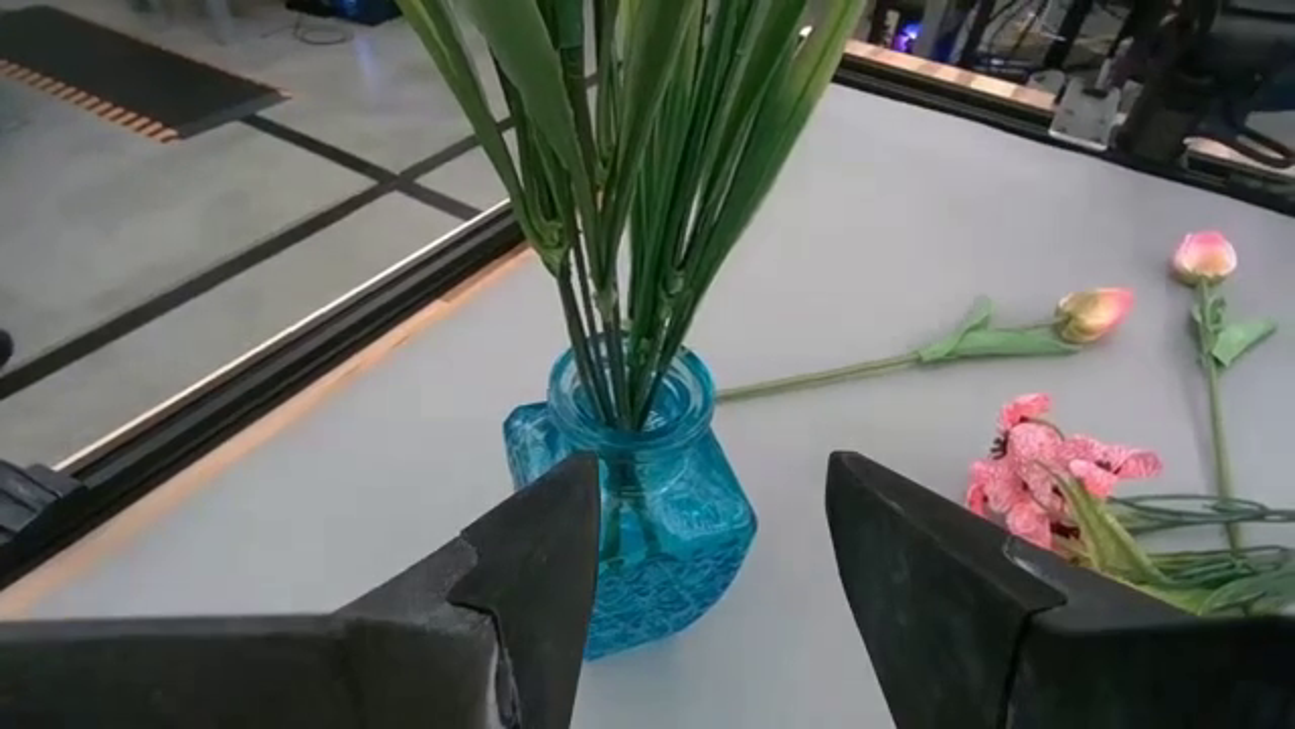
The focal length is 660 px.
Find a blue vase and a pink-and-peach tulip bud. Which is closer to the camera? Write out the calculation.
Blue vase: at (676, 507), depth ≈ 19.3 cm
Pink-and-peach tulip bud: at (1206, 254), depth ≈ 45.9 cm
Depths: 19.3 < 45.9
Closer to the camera: blue vase
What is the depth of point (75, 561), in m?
0.268
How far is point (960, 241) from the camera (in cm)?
49.2
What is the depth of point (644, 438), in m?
0.177
